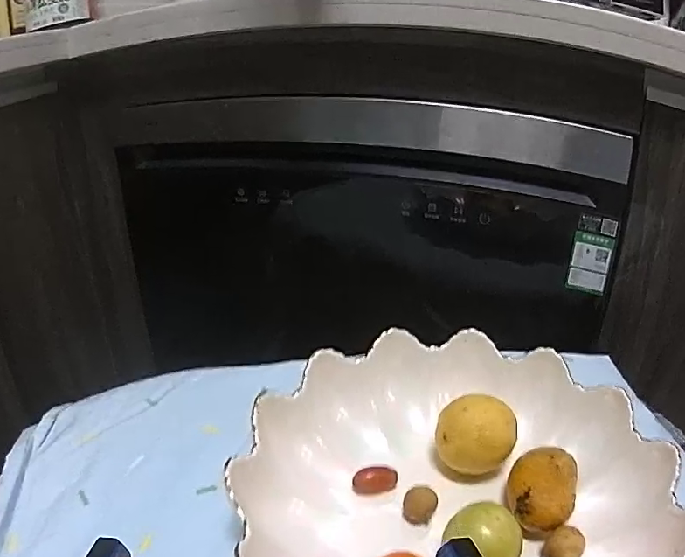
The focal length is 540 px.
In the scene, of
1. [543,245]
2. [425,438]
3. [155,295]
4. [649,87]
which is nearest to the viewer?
[425,438]

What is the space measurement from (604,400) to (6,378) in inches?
23.55

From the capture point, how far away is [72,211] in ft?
2.031

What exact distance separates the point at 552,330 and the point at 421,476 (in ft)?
0.978

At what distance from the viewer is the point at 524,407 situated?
377 millimetres

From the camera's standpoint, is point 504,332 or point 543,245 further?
point 504,332

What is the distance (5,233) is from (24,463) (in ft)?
0.956

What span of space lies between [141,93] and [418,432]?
1.589ft

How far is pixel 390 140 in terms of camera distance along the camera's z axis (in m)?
0.535

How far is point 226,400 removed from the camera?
0.428 meters

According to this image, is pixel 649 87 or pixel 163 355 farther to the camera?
pixel 163 355

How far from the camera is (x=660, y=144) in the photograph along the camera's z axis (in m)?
0.455

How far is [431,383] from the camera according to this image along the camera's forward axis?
0.393 m

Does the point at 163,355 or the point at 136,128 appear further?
the point at 163,355

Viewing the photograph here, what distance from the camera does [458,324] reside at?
1.984 feet

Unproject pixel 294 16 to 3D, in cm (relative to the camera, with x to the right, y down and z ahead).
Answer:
(-3.8, -25.7, 47.7)

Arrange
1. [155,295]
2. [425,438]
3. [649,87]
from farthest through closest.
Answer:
[155,295] → [649,87] → [425,438]

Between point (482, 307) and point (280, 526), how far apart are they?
1.235 ft

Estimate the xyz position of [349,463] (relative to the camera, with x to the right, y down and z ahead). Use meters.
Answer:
(0.006, 0.125, 0.350)

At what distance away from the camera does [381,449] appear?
365mm

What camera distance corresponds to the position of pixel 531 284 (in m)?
0.556

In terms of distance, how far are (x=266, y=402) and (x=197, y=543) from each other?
100 mm

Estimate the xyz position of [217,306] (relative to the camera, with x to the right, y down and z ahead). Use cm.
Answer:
(-16.0, 3.4, 68.6)
